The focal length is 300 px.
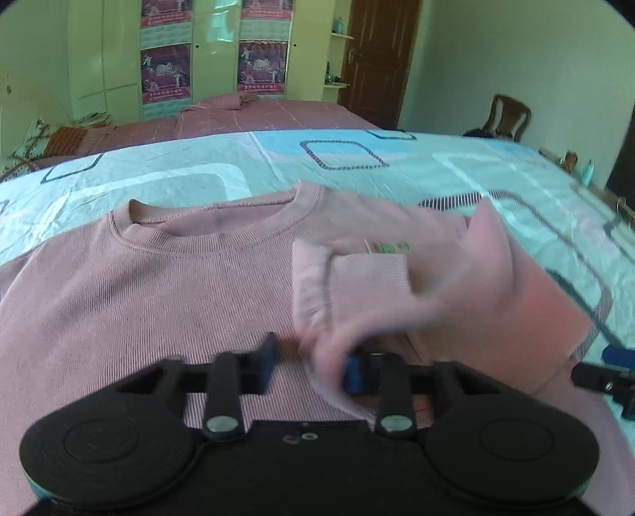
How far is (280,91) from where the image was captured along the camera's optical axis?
206.0 cm

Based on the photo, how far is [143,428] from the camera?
0.052 m

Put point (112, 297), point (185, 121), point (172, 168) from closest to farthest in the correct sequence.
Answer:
point (112, 297) < point (172, 168) < point (185, 121)

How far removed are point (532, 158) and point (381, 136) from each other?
0.488 m

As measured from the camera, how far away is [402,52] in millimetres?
2488

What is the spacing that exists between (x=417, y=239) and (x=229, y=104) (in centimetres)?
153.5

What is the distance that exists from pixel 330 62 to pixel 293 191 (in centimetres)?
277.5

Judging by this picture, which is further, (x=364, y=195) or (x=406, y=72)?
(x=406, y=72)

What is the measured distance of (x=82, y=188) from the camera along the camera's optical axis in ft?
0.918

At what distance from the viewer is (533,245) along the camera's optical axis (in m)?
0.291

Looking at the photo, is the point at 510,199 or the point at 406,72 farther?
the point at 406,72

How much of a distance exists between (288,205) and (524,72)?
8.537 ft

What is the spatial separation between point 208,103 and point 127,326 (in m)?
1.629

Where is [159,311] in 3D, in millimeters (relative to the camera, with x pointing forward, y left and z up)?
(167, 95, -26)

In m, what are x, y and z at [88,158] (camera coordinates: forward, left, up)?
(0.343, 0.350, 0.175)

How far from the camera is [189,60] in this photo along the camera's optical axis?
163.1cm

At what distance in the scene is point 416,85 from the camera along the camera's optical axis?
9.042 feet

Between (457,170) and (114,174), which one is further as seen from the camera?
(457,170)

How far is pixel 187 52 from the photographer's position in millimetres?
1575

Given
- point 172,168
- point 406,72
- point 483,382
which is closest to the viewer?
point 483,382

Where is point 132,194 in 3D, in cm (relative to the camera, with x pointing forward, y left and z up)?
(27.5, 19.6, 8.3)

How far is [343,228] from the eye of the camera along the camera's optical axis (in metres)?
0.253

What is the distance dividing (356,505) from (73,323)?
0.653 feet
